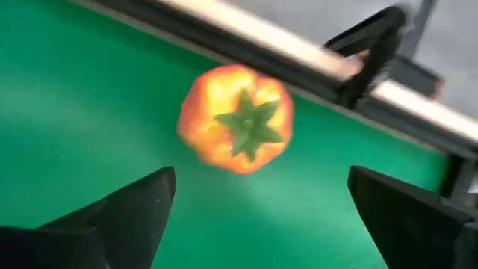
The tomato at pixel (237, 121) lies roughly 57 mm from the fingertips.
